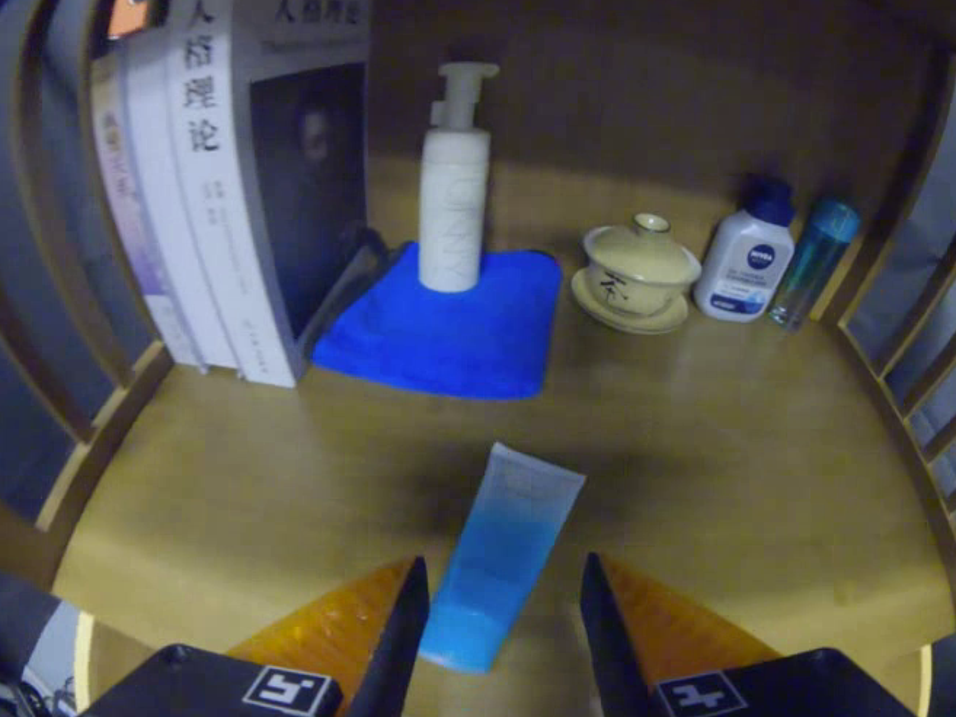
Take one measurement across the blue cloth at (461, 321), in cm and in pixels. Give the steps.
Physical size: about 12.7 cm
Endpoints: (343, 313), (550, 328)
Apparent size = sqrt((550 - 343)^2 + (328 - 313)^2) = 208 px
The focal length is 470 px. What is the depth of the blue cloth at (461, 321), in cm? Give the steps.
Depth = focal length * physical size / apparent size = 470 * 12.7 / 208 = 28.7 cm
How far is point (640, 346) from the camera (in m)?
0.309
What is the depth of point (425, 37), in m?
0.218
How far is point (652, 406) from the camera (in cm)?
26.6
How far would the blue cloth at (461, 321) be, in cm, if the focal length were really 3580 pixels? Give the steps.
Depth = focal length * physical size / apparent size = 3580 * 12.7 / 208 = 218.6 cm
